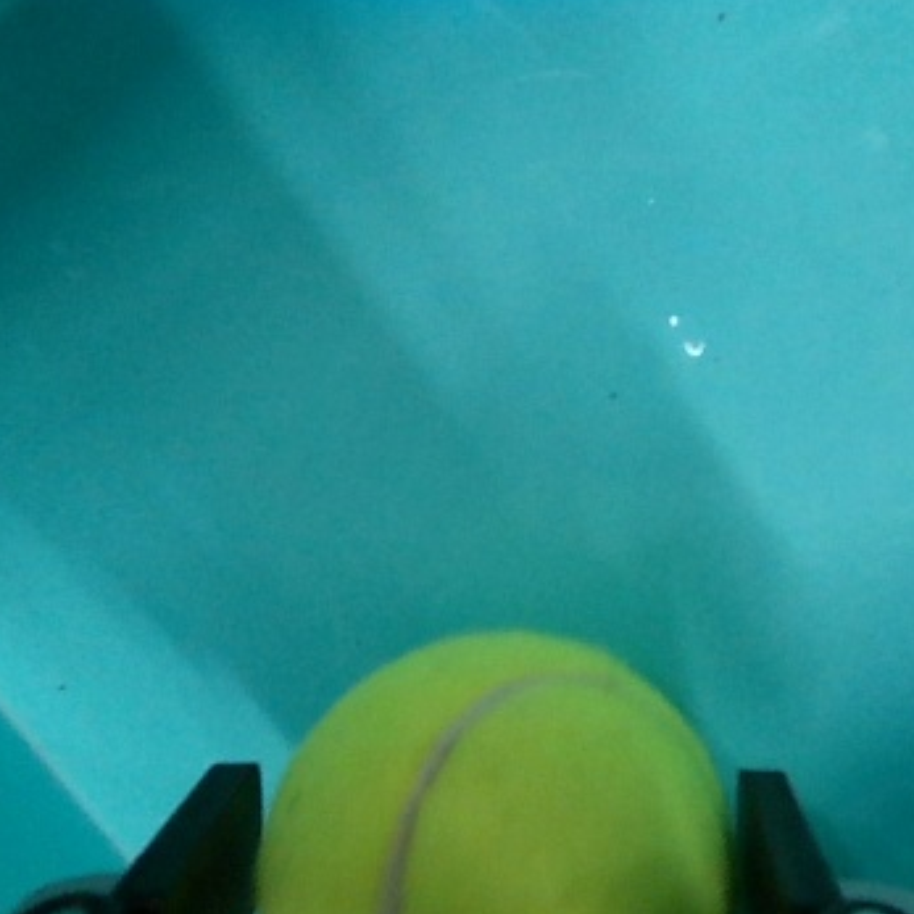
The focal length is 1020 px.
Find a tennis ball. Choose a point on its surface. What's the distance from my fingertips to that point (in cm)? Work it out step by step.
Where the fingertips would meet: pixel (505, 809), depth ≈ 16.4 cm
Tennis ball: pixel (493, 867), depth ≈ 12.6 cm
Forward = object depth - fingertip depth = 12.6 - 16.4 = -3.8 cm
Right of the fingertips ≈ 0.1 cm
Down from the fingertips ≈ -0.7 cm
Distance = √(forward² + right² + down²) = √((-3.8)² + 0.1² + (-0.7)²) = 3.9 cm
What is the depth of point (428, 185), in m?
0.164
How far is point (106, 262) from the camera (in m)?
0.174
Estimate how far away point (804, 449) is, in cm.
16.5
